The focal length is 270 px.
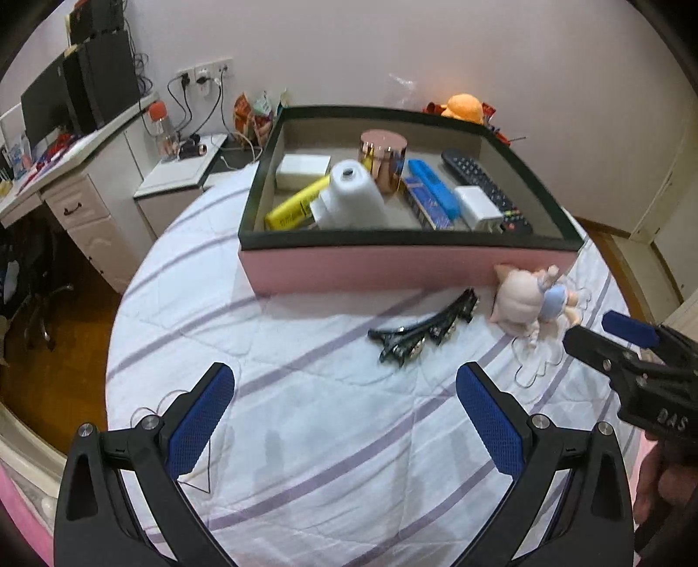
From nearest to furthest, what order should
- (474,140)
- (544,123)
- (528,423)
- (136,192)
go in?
1. (528,423)
2. (474,140)
3. (136,192)
4. (544,123)

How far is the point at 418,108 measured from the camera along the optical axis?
912 millimetres

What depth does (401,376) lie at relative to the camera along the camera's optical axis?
160 mm

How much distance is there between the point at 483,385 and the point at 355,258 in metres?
0.108

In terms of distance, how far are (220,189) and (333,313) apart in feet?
0.649

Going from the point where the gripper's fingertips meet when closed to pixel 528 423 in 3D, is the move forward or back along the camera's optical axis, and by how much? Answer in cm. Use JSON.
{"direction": "back", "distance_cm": 6.9}

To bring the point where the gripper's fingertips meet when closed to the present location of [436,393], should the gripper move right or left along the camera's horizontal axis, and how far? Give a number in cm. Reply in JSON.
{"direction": "right", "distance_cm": 6.0}

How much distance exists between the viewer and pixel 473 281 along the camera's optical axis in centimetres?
19.7

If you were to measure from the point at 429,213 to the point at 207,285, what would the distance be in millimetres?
195

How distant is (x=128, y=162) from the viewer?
66.8 cm

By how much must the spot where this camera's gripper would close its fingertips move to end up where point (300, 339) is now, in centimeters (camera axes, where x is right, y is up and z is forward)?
(-2.7, 0.1, 4.1)

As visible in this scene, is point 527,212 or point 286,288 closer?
point 286,288

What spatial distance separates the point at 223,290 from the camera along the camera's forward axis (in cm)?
18.9

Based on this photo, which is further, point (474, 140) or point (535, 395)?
point (474, 140)

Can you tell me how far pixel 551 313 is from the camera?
16.6 centimetres

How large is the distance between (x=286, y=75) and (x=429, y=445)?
45.21 inches

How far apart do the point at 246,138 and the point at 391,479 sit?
3.638 ft

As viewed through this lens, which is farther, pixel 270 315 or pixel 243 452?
pixel 270 315

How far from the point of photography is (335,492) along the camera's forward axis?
0.386 ft

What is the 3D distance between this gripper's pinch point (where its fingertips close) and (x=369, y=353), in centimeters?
4.3

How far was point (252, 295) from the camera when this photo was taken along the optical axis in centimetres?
18.9

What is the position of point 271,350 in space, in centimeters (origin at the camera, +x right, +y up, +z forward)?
(-4.6, -4.0, 16.6)

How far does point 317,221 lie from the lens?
0.202 m

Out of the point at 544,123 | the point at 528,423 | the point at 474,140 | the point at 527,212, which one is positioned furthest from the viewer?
the point at 544,123

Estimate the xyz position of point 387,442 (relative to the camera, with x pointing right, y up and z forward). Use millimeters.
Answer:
(26, -90, 136)

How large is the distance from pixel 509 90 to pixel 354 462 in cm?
138.8

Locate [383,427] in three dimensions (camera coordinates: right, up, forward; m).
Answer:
(0.024, -0.082, 0.142)
